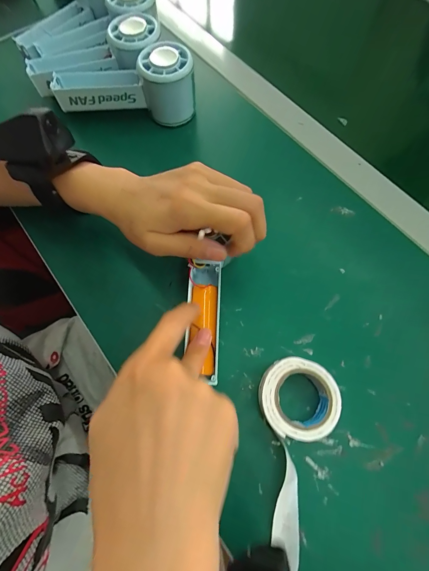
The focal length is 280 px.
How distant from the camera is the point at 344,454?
21.6 centimetres

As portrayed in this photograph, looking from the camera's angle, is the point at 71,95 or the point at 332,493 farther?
the point at 71,95

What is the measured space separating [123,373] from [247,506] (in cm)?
14.5

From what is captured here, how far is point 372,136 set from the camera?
95.0 cm

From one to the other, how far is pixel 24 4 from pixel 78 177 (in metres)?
0.394

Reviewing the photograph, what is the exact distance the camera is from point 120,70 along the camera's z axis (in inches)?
11.96

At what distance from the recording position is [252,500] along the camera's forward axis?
0.204 metres

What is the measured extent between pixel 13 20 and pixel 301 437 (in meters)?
0.660

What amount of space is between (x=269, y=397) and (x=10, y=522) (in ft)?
0.560

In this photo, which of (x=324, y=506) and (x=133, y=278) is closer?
(x=324, y=506)

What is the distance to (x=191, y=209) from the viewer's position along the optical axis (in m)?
0.183

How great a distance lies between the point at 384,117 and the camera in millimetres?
854

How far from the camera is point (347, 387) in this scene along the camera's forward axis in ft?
0.763

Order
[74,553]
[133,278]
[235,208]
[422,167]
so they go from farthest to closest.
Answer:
[422,167]
[74,553]
[133,278]
[235,208]

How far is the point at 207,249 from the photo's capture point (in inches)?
7.76

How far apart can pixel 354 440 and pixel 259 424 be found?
0.242 ft

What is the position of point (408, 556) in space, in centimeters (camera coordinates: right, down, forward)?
(13.4, 18.7, 19.3)

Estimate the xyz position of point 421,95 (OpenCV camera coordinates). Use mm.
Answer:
(542, -497, 734)

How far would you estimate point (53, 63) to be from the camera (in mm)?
318

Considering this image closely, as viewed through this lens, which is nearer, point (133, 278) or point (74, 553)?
point (133, 278)

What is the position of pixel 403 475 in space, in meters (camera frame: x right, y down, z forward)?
(0.142, 0.142, 0.210)

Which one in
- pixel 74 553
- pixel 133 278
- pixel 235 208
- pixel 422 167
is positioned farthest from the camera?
pixel 422 167

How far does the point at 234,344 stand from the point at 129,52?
0.317 meters
